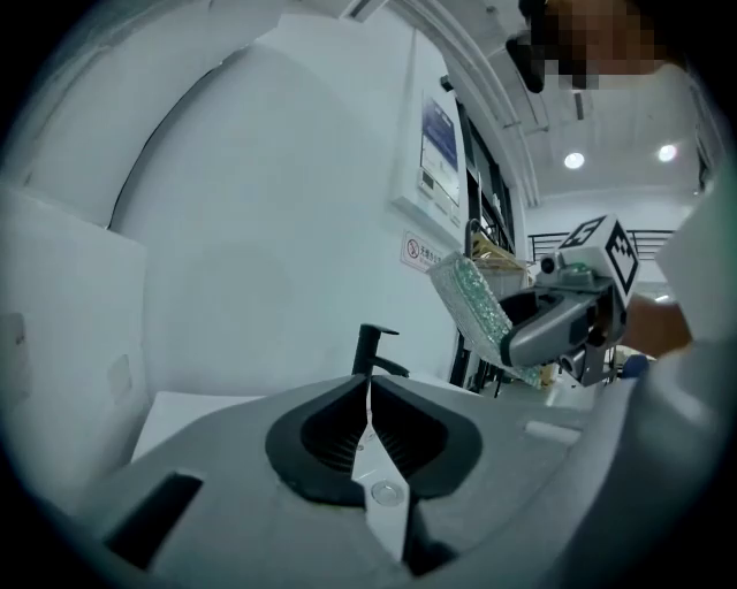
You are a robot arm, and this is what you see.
- Taking depth into account, what's the distance between the spot at (237, 297) and the spot at (342, 229)?
[A] 18.6 cm
[B] 27.5 cm
[C] 60.3 cm
[D] 40.7 cm
- [B] 27.5 cm
- Distance of the spot at (488, 169) from the lens?
[A] 482.0 cm
[B] 288.6 cm
[C] 805.1 cm
- [B] 288.6 cm
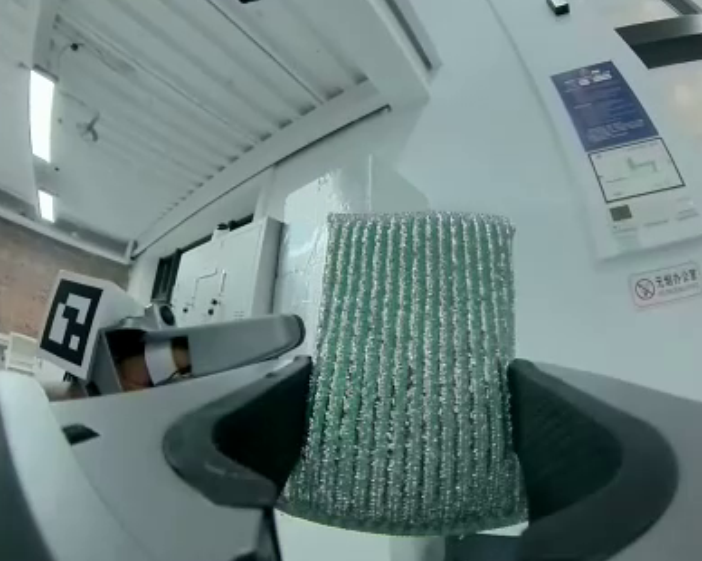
- Taking depth into account, what's the distance between the spot at (183, 60) and the spot at (455, 462)?
[A] 220.1 cm
[B] 111.7 cm
- [A] 220.1 cm
- Distance of the spot at (460, 330) from the lens?
[A] 17.5 cm
[B] 12.4 cm
[C] 24.8 cm
[D] 8.7 cm
- [D] 8.7 cm
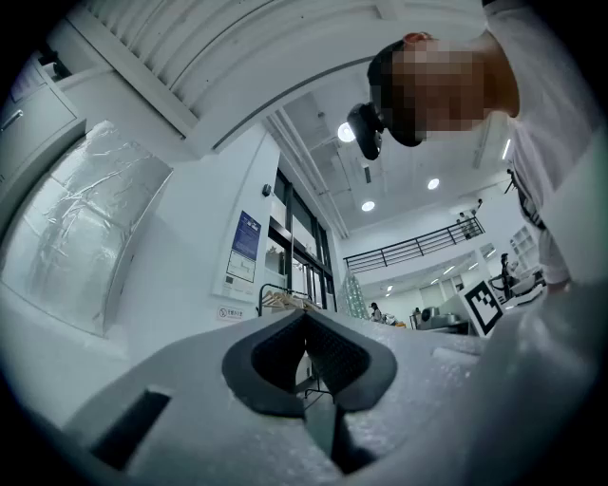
- Taking depth into account, what's the distance between the spot at (200, 163) and the spot at (264, 205)?
[A] 92.1 cm
[B] 172.2 cm
[C] 49.3 cm
- [A] 92.1 cm
- Distance of the spot at (324, 233) from the lens?
[A] 584.2 cm
[B] 1198.8 cm
[C] 2459.7 cm
[D] 5046.9 cm
- [A] 584.2 cm
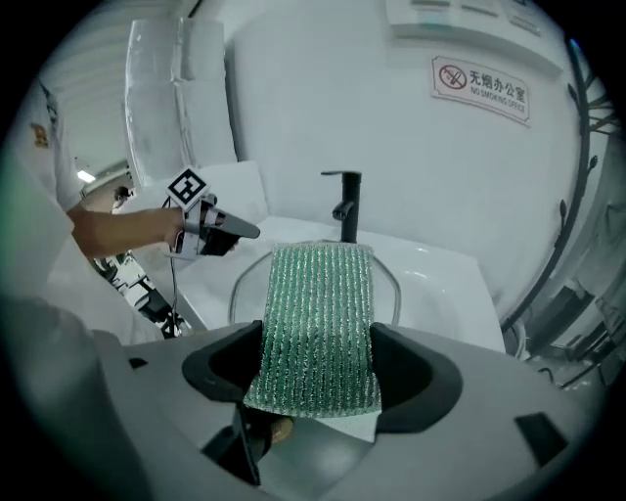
- Taking depth into account, what's the distance between the spot at (351, 326) and the spot at (425, 156)?
[A] 40.3 cm
[B] 16.1 cm
[C] 25.5 cm
[D] 63.7 cm
- [A] 40.3 cm
- Distance of the spot at (260, 190) from the lens?
[A] 56.2 cm
[B] 27.8 cm
[C] 13.7 cm
[D] 113.8 cm
- [A] 56.2 cm
